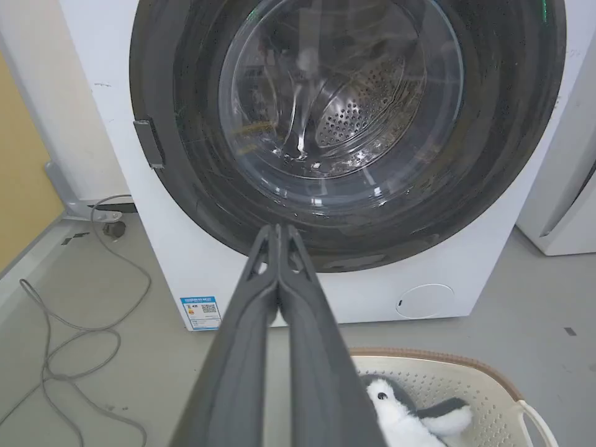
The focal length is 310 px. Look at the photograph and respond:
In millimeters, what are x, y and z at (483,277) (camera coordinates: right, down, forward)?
(349, 102, 578)

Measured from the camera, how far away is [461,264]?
0.554m

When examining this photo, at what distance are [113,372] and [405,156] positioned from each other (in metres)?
0.703

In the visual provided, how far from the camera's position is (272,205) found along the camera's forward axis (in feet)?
1.503

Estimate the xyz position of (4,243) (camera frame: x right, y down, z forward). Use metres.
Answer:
(-0.799, 0.056, 0.762)

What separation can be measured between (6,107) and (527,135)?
45.67 inches

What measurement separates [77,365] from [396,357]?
2.152ft

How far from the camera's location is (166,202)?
44.4 cm

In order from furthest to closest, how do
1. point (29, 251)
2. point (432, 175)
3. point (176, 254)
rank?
point (29, 251) → point (176, 254) → point (432, 175)

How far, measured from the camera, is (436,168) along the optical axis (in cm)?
41.9

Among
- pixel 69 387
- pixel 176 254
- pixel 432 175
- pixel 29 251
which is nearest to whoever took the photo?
pixel 432 175

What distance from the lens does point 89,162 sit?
952mm

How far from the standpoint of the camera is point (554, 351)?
0.614m

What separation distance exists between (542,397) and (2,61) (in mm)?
1458

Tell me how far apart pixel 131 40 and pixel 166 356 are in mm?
596

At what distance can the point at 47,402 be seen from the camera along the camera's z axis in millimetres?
564

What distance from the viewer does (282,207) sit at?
463 mm

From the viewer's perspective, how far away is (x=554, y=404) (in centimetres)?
53.4

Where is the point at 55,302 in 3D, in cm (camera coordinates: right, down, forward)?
(-65.1, 21.2, 77.1)

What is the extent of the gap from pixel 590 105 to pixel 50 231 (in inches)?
58.90

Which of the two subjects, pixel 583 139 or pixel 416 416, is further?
pixel 583 139

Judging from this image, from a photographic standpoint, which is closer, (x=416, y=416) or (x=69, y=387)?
(x=416, y=416)
